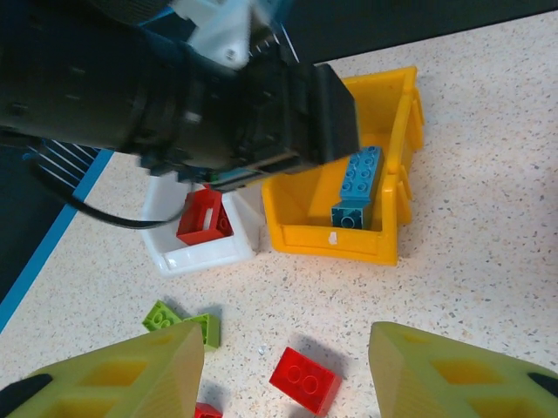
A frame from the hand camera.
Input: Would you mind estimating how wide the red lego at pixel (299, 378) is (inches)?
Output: 1.2
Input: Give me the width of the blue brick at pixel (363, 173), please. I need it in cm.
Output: 3.3
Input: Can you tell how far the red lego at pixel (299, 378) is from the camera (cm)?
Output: 26.8
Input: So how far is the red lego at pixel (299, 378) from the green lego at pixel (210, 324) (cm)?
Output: 10.8
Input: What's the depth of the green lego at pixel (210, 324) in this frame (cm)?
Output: 33.4
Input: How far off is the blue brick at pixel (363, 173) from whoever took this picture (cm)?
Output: 34.4
